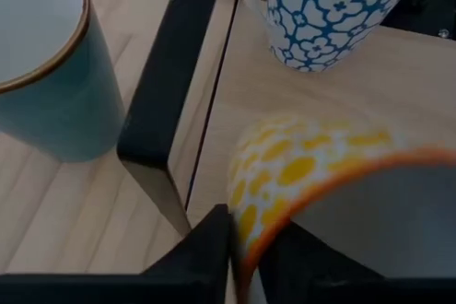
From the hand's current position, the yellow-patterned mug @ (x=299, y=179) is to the right.
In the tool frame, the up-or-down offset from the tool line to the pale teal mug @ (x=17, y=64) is 54mm up.
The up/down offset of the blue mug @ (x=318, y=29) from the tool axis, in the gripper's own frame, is 74mm up.
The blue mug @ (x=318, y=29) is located 134mm from the end effector's fingertips.
